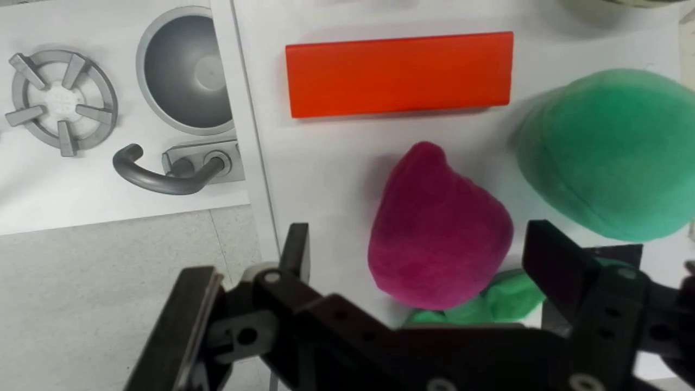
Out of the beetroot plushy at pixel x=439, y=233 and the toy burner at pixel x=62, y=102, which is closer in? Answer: the beetroot plushy
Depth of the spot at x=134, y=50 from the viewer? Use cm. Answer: 51.7 centimetres
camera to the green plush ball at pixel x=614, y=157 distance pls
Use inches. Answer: 5.3 inches
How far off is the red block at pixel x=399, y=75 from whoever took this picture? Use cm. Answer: 16.4 centimetres
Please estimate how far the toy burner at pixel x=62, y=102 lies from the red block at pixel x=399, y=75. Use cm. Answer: 54.1 centimetres
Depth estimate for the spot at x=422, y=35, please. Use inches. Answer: 6.8 inches
